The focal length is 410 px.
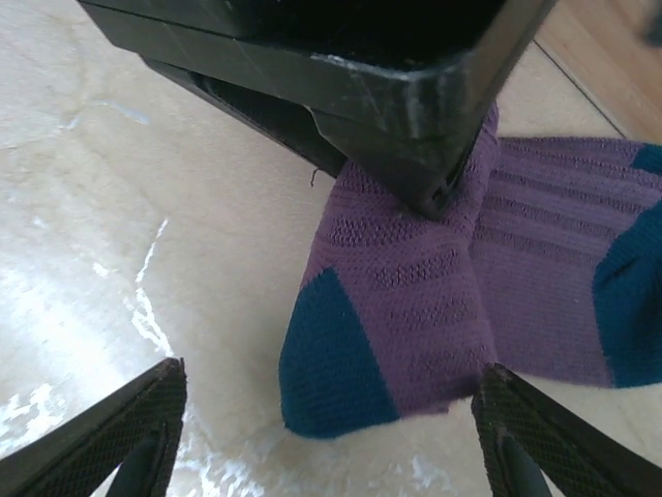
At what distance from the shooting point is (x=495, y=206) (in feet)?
0.46

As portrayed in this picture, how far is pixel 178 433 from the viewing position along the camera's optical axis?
0.09 m

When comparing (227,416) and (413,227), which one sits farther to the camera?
(227,416)

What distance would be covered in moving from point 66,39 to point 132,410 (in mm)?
130

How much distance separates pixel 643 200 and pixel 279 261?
12.9 cm

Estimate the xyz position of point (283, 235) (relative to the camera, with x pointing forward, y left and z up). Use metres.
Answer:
(0.141, 0.015, 0.004)

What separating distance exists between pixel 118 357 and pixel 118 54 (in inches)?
4.03

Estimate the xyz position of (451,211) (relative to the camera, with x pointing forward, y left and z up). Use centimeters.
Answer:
(11.6, -3.5, 1.0)

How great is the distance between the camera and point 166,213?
0.446ft

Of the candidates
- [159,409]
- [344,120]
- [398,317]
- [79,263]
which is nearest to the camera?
[344,120]

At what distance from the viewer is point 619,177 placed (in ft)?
0.47

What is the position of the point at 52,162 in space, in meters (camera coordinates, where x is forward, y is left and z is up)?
(0.133, 0.091, 0.028)

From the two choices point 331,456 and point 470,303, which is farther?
point 331,456

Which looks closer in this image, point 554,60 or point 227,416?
point 227,416

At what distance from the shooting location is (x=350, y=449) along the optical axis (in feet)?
0.45

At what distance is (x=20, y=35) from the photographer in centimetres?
13.6

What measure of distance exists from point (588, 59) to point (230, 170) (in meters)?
0.14

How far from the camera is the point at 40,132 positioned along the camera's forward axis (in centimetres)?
13.3

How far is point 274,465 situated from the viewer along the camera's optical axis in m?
0.13

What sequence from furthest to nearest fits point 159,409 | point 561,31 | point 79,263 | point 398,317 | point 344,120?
point 561,31 > point 79,263 > point 398,317 > point 159,409 > point 344,120

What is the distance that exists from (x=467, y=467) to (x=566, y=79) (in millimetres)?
154

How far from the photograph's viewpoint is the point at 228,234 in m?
0.14

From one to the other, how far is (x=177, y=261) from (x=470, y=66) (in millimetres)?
117
